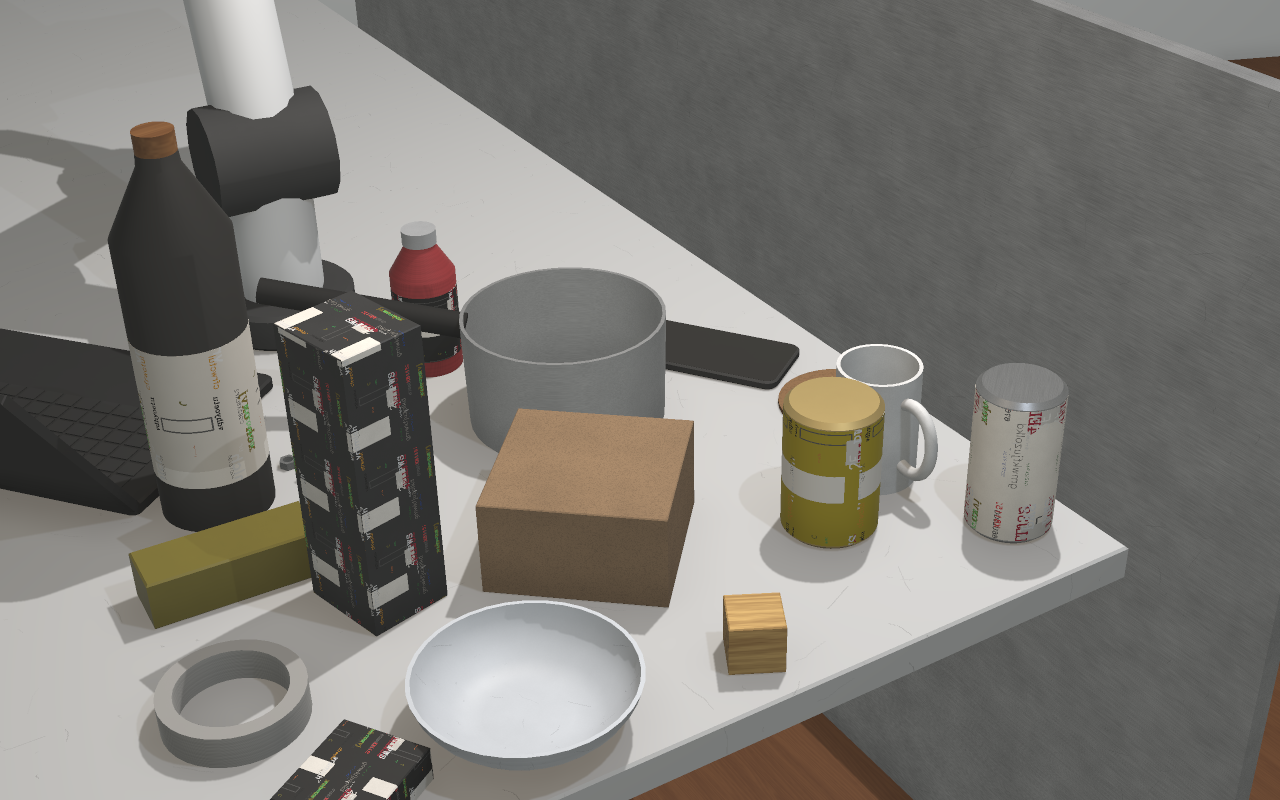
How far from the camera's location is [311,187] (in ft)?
4.889

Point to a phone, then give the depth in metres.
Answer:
[727, 355], 1.494 metres

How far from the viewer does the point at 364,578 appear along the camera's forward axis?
1.156 meters

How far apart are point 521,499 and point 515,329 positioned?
31.0 centimetres

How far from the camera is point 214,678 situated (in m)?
1.136

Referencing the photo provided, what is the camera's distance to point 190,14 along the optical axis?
4.752ft

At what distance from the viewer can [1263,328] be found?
1.313m

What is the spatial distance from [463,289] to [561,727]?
0.642 metres

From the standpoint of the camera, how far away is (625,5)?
6.661 ft

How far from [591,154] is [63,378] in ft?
3.008

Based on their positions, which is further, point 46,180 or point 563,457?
point 46,180

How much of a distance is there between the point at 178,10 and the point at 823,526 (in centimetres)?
154.4

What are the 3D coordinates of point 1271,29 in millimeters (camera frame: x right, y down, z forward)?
(1523, -894, 4065)

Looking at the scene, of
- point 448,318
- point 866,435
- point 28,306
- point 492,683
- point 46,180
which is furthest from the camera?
point 46,180

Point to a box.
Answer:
(587, 507)

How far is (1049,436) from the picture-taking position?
120.9cm

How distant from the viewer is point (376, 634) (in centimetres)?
117.6

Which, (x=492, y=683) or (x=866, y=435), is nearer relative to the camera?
(x=492, y=683)

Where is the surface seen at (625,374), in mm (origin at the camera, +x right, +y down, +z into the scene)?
(-11, -20, 1336)
